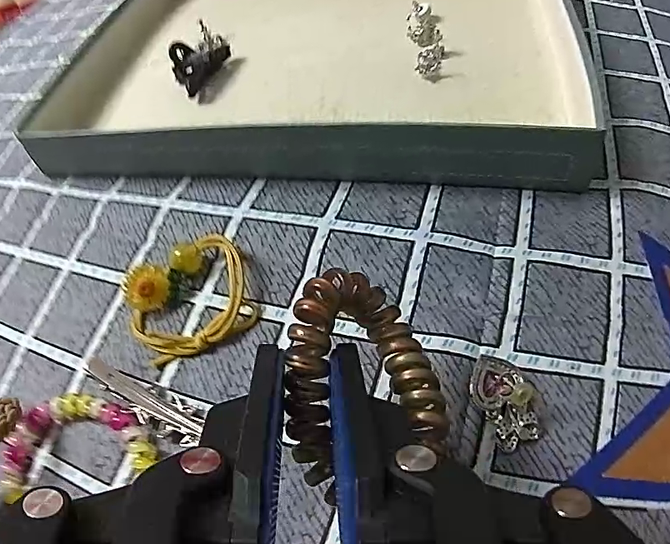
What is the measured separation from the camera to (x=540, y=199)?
0.199 m

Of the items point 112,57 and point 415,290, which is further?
point 112,57

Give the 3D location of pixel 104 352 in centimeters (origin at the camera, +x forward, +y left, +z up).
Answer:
(19.3, 9.3, -3.4)

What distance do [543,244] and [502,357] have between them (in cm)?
5.0

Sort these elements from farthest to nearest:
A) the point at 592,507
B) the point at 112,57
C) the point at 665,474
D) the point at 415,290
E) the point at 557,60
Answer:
the point at 112,57, the point at 557,60, the point at 415,290, the point at 665,474, the point at 592,507

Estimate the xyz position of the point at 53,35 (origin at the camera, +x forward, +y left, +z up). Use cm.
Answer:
(38.3, 25.7, 21.4)

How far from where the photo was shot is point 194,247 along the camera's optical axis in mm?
205

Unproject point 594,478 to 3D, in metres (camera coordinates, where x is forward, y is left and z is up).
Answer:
(0.139, -0.083, -0.067)

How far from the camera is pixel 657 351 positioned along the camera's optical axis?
15.6 cm

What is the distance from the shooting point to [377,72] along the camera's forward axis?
0.256 metres

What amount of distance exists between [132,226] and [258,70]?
4.62 inches

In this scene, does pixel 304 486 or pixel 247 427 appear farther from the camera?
pixel 304 486

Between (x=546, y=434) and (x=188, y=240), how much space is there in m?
0.162

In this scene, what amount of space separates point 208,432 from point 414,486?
0.131 ft

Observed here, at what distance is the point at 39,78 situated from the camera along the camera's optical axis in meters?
0.339

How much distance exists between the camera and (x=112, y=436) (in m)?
0.173

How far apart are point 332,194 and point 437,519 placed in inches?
6.53

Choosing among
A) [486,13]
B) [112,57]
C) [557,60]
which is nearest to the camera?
[557,60]

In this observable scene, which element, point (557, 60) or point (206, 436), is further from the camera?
point (557, 60)

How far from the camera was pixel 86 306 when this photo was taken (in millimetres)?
208

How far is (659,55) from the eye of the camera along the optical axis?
0.782ft

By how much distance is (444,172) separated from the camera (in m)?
0.204
